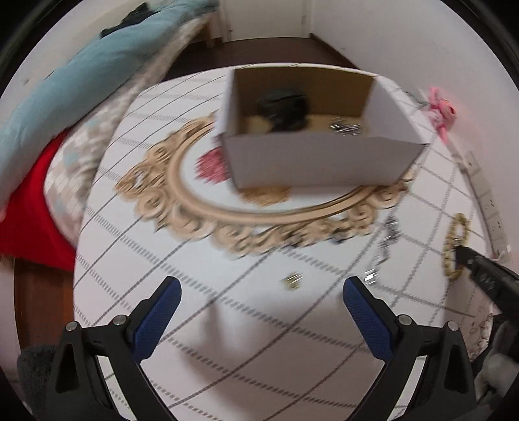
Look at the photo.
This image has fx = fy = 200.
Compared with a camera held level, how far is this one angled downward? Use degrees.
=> 64 degrees
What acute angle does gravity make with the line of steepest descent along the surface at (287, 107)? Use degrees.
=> 9 degrees
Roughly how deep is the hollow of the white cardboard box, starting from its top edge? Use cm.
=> 6.6 cm
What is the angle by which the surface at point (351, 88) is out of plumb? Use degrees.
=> 3 degrees
